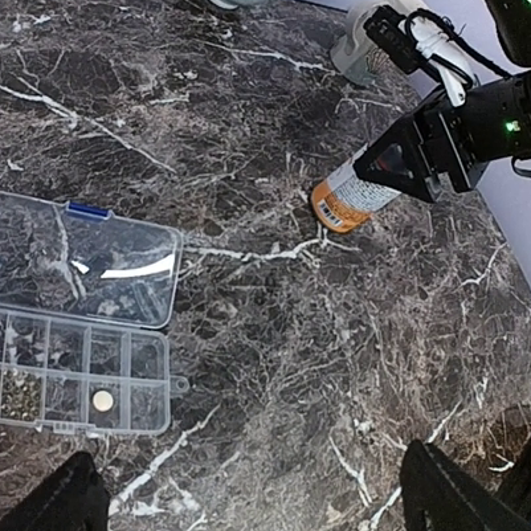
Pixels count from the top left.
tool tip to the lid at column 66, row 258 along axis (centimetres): 19
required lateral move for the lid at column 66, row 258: left
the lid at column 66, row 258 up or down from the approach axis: down
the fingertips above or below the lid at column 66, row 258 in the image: below
